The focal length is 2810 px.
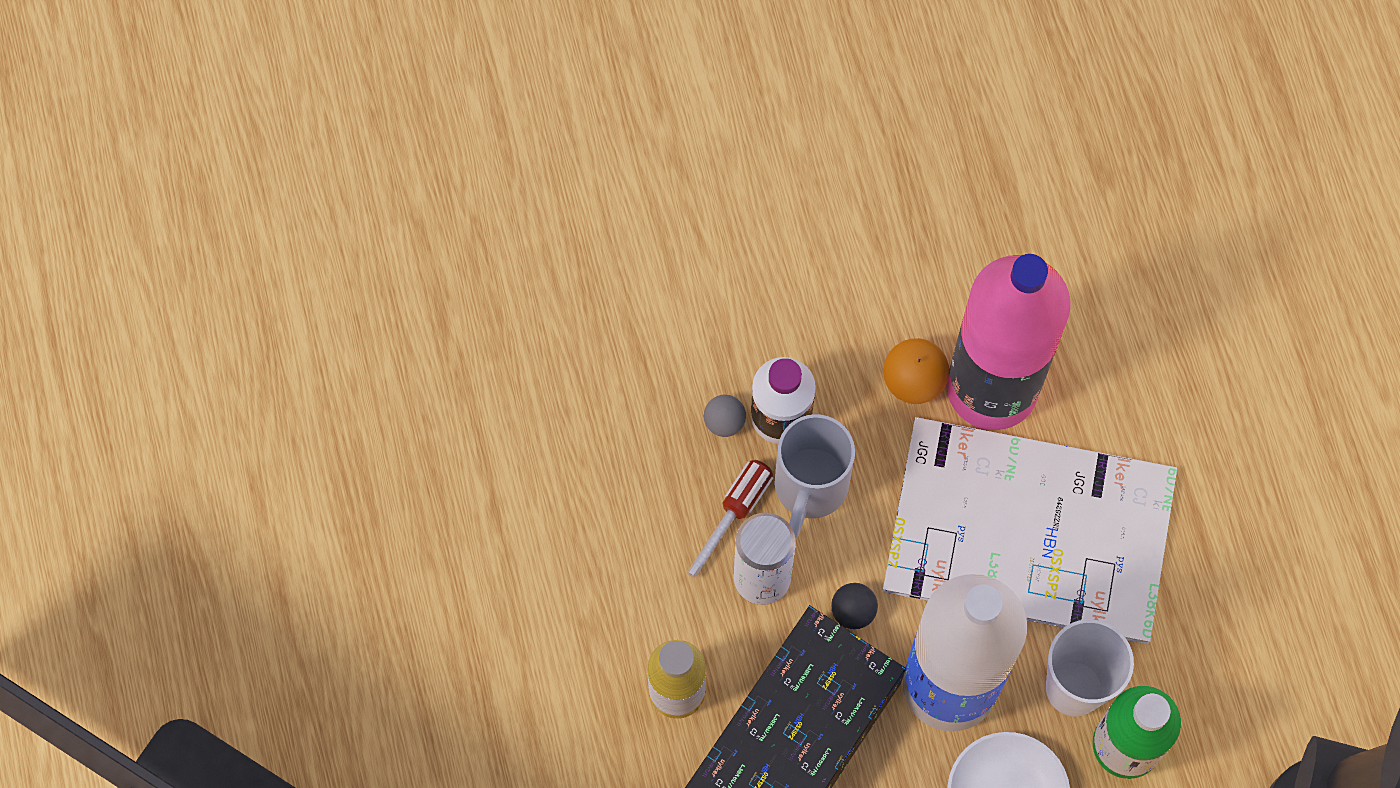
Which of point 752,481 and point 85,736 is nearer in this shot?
point 85,736

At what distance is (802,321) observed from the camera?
268.0 centimetres

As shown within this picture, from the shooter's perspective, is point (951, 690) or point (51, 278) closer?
point (951, 690)

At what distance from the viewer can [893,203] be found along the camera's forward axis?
8.916 feet

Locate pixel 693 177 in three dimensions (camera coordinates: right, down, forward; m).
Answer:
(-0.006, -0.210, 2.726)

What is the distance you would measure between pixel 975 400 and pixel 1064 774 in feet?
1.147

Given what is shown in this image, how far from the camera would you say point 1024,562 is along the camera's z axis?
8.515ft

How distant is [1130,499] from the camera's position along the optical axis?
2.615 m

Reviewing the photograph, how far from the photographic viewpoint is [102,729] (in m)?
2.556

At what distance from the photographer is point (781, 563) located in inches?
97.22

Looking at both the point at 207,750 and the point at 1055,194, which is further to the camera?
the point at 1055,194

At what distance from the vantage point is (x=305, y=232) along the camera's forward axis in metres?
2.707

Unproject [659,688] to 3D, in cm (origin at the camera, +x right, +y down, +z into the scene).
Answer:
(-3.6, 25.9, 246.8)

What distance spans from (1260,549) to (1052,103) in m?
0.485

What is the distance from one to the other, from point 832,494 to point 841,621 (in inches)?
4.58

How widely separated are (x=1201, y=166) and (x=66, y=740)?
1.215 metres

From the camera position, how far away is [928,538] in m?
2.602
